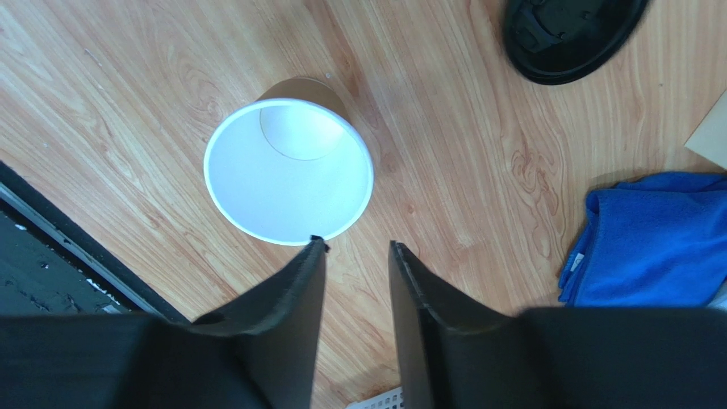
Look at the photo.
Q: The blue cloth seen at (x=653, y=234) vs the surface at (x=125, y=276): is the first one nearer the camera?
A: Yes
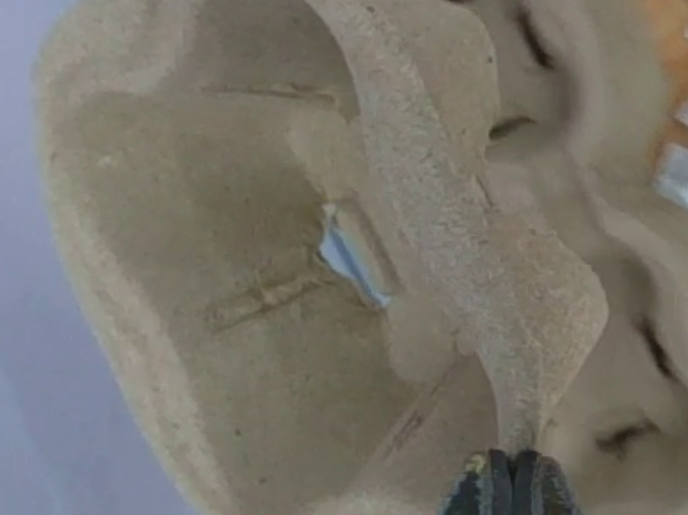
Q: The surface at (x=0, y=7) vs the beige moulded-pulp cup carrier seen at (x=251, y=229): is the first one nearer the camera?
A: No
